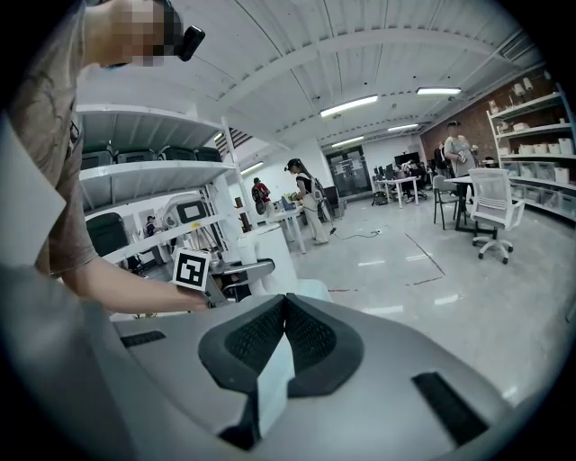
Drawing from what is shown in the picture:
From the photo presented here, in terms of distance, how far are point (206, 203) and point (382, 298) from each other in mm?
2084

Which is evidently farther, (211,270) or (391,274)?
(391,274)

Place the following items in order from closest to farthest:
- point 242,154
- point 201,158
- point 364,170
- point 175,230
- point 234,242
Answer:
point 175,230 < point 201,158 < point 234,242 < point 242,154 < point 364,170

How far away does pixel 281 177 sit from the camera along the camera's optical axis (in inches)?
186.08

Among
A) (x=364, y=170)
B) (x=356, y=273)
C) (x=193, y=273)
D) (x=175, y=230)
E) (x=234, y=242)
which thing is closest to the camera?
(x=193, y=273)

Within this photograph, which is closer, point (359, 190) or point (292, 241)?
point (292, 241)

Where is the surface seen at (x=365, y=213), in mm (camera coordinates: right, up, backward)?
(2159, 394, -3537)

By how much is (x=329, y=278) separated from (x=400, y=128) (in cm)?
577.5

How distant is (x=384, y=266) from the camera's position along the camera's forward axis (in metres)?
1.31

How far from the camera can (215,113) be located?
5.583 feet

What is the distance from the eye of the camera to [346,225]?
3128mm

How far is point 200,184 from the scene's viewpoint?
1.30m

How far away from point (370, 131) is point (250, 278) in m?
6.21

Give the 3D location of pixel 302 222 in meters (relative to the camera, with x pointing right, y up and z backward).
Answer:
(0.440, 0.161, -4.376)

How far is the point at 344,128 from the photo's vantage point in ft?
13.23

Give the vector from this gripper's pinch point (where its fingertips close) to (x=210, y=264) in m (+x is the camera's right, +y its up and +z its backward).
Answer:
(-0.143, -0.016, -0.126)

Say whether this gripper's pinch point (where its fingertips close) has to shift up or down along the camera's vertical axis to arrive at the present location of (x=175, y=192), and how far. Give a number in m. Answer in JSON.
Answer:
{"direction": "up", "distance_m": 0.423}

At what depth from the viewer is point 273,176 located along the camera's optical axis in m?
4.75

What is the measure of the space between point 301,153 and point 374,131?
10.014ft

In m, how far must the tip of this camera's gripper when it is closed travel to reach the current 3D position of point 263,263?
0.17

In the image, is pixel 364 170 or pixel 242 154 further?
pixel 364 170

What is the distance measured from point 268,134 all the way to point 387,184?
4.23 meters

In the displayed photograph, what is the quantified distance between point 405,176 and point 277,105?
386.8 cm

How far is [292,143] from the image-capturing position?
14.438 ft

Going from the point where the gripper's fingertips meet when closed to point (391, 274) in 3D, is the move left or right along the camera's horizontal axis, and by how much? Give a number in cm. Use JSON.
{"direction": "right", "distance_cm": 105.9}

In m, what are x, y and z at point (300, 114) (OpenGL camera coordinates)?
(0.272, 2.827, -2.828)

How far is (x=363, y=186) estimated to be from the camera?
16.174ft
